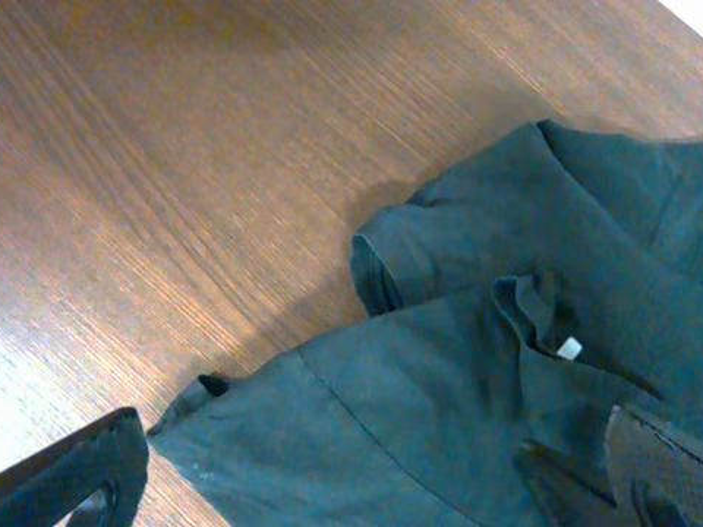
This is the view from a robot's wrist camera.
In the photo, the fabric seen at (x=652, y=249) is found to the right of the gripper.
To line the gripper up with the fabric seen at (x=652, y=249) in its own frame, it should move 0.195 meters to the right and 0.066 meters down.
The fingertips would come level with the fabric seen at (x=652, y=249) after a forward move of 0.236 meters.
